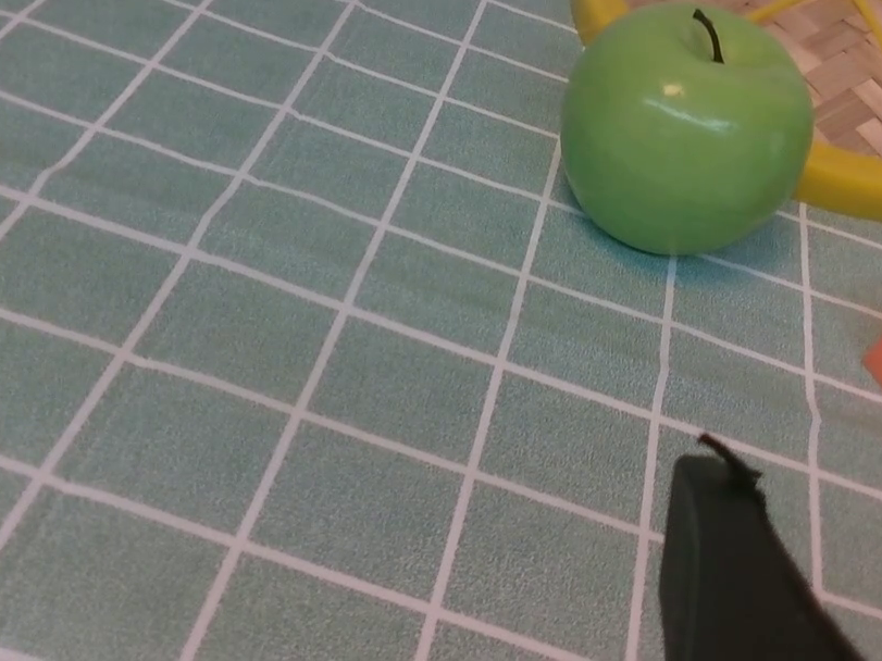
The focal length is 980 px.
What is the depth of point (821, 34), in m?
0.409
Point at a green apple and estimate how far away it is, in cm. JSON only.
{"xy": [687, 99], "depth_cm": 29.4}
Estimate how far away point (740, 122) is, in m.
0.294
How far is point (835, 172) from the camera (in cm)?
36.9
